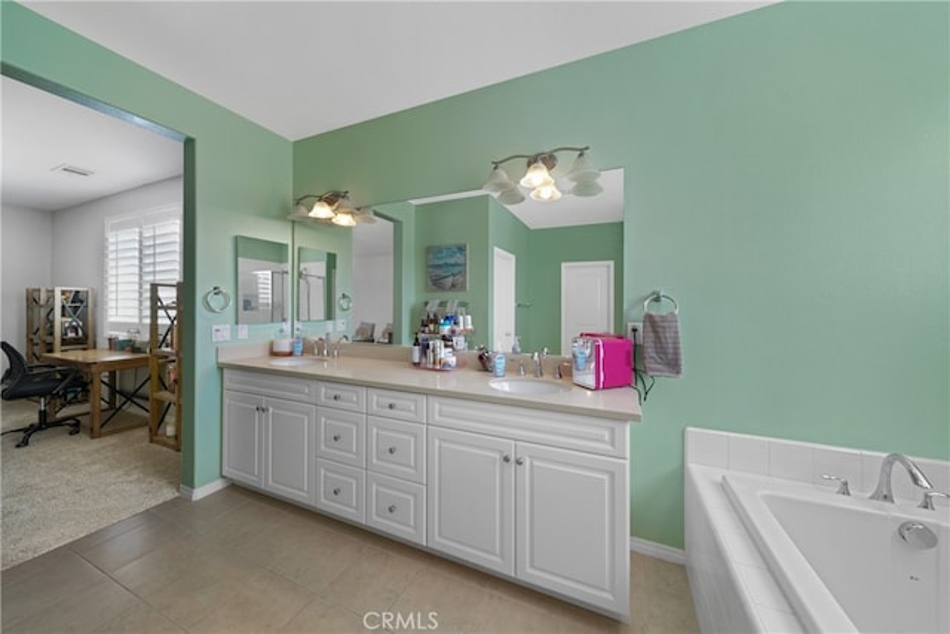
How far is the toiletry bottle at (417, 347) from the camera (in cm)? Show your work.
Edges: (417, 332), (417, 365)
True span ~ 20.6 cm
Span in pixels = 365 - 332 = 33 px
Focal length ~ 340 px
Distance from the camera = focal length * true span / span in pixels = 340 * 20.6 / 33 = 212.2 cm
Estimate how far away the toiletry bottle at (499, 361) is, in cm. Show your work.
Edges: (498, 347), (498, 377)
True span ~ 16.8 cm
Span in pixels = 377 - 347 = 30 px
Distance from the camera = focal length * true span / span in pixels = 340 * 16.8 / 30 = 190.4 cm
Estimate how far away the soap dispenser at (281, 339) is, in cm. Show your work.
Edges: (283, 321), (282, 356)
True span ~ 26.2 cm
Span in pixels = sqrt((283 - 282)**2 + (356 - 321)**2) = 35 px
Distance from the camera = focal length * true span / span in pixels = 340 * 26.2 / 35 = 254.5 cm
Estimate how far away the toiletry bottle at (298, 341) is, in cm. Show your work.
Edges: (298, 323), (297, 356)
True span ~ 25.8 cm
Span in pixels = sqrt((298 - 297)**2 + (356 - 323)**2) = 33 px
Distance from the camera = focal length * true span / span in pixels = 340 * 25.8 / 33 = 265.8 cm
